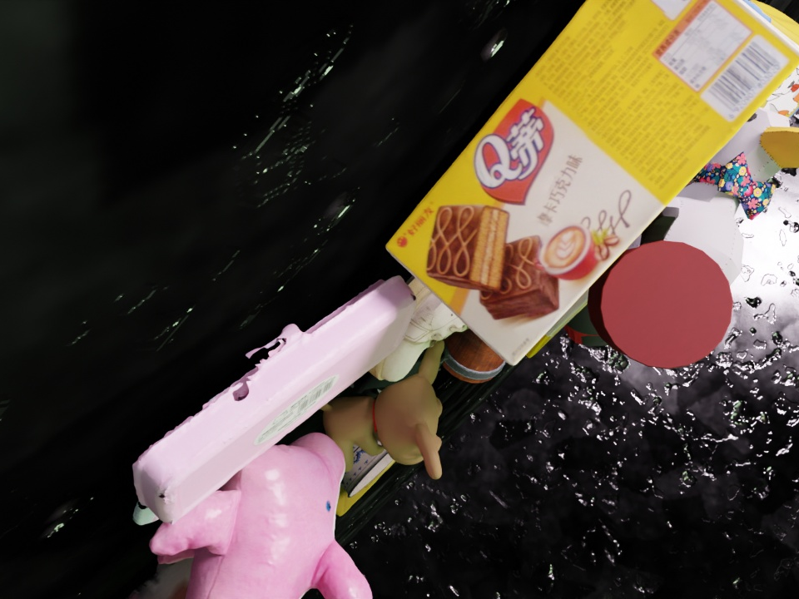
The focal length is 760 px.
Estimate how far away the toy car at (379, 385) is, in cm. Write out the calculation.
Edge pixels: (346, 396), (443, 343)
Physical size across the view ≈ 10.7 cm
Apparent size = √((443 - 346)² + (396 - 343)²) = 111 px
Distance from the camera = focal length × physical size / apparent size = 760 × 10.7 / 111 = 73.3 cm
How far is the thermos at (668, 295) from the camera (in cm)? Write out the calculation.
Edge pixels: (586, 306), (732, 306)
Physical size across the view ≈ 10.4 cm
Apparent size = 732 - 586 = 146 px
Distance from the camera = focal length × physical size / apparent size = 760 × 10.4 / 146 = 54.1 cm
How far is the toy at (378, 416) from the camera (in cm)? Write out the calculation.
Edge pixels: (437, 341), (437, 479)
Physical size across the view ≈ 11.8 cm
Apparent size = 479 - 341 = 138 px
Distance from the camera = focal length × physical size / apparent size = 760 × 11.8 / 138 = 65.0 cm
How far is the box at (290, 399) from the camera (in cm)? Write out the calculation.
Edge pixels: (133, 514), (412, 293)
Physical size across the view ≈ 23.0 cm
Apparent size = √((412 - 133)² + (514 - 293)²) = 356 px
Distance from the camera = focal length × physical size / apparent size = 760 × 23.0 / 356 = 49.1 cm
